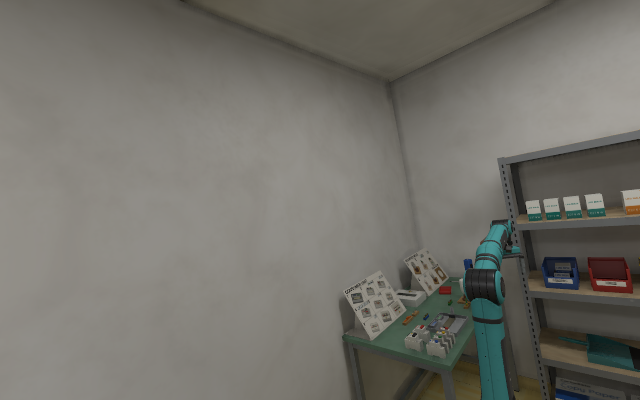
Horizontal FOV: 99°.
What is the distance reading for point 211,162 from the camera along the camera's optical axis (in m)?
1.205

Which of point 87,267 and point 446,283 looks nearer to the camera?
point 87,267

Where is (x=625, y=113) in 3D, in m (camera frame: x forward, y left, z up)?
(1.556, -1.734, 0.491)

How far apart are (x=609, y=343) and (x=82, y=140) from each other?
279.2 cm

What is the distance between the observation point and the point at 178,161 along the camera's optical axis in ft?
3.629

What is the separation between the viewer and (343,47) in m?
1.801

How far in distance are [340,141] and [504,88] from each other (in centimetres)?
121.8

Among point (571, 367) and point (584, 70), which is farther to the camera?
point (584, 70)

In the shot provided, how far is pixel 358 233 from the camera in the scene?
1.885 metres

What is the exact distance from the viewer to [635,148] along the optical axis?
60.81 inches

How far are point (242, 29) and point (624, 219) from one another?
211.7 centimetres

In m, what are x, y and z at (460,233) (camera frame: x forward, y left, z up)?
(2.232, -1.144, -0.273)

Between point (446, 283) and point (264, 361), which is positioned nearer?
point (264, 361)

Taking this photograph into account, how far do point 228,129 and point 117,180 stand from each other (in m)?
0.505

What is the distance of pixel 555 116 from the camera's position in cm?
176.0

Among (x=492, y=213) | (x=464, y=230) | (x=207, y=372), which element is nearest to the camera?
(x=207, y=372)

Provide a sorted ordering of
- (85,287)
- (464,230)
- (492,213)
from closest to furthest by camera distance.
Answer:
(85,287) → (492,213) → (464,230)

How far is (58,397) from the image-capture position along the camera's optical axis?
784mm

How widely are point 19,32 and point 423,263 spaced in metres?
2.439

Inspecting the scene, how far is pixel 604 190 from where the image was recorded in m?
1.646

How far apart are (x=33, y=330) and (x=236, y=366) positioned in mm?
686

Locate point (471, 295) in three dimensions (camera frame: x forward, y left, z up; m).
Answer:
(0.954, -0.527, -0.332)

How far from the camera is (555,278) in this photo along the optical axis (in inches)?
61.79
